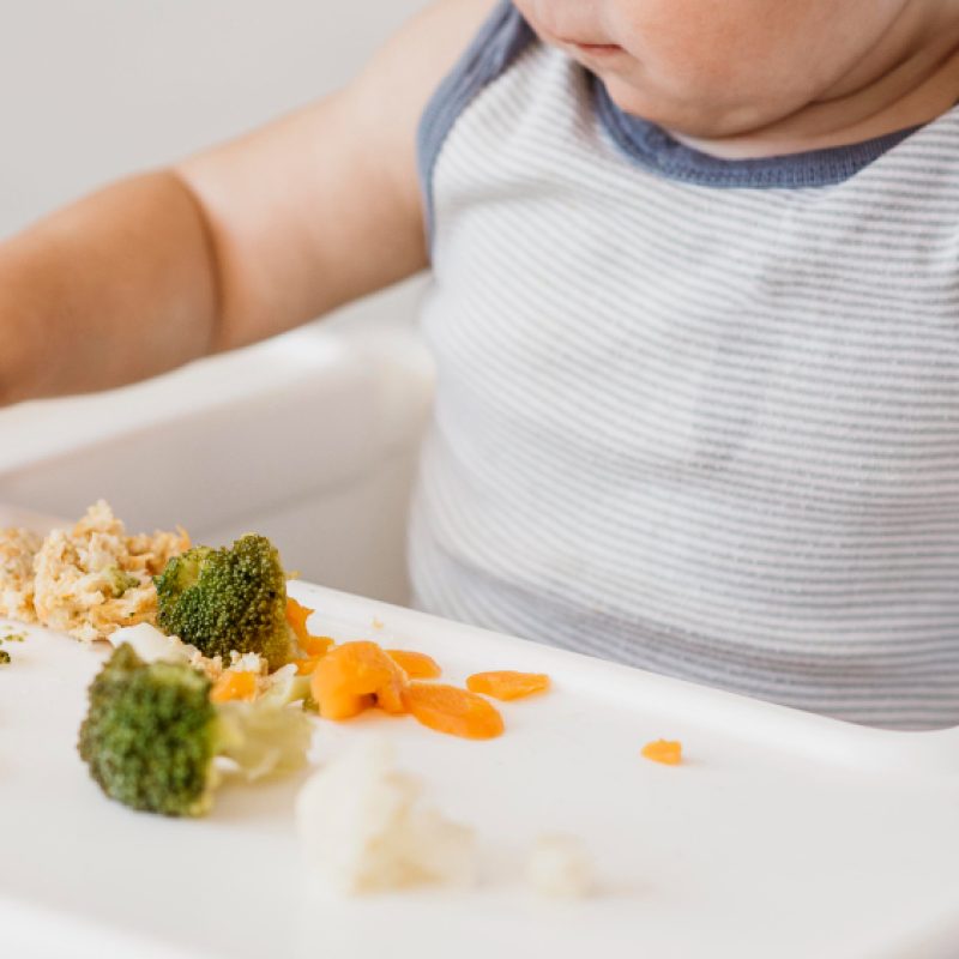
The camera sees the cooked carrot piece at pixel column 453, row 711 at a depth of 58.5 centimeters.
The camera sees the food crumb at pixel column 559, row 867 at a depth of 50.4 centimeters.
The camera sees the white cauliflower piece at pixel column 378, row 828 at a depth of 50.3 centimeters.
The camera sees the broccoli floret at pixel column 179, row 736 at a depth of 52.4 centimeters.
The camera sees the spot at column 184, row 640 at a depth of 61.3 centimeters.
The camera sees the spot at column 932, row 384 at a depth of 78.5 centimeters.
